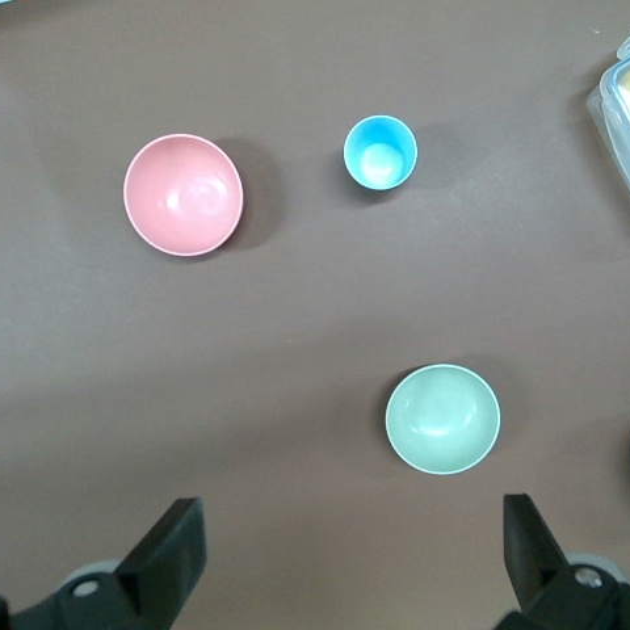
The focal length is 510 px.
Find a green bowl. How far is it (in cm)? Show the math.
Pixel: (442, 410)
Opposite edges: (386, 419), (499, 419)
Apparent span = 499 - 386 = 113 px
Actual span ≈ 13.9 cm
Depth = focal length * actual span / apparent span = 510 * 13.9 / 113 = 62.7 cm
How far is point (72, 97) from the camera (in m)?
0.603
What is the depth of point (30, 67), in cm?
59.9
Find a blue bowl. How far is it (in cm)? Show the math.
Pixel: (381, 147)
Opposite edges: (380, 116), (380, 189)
Apparent span = 189 - 116 = 73 px
Actual span ≈ 8.2 cm
Depth = focal length * actual span / apparent span = 510 * 8.2 / 73 = 57.3 cm
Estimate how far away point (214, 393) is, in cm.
65.0
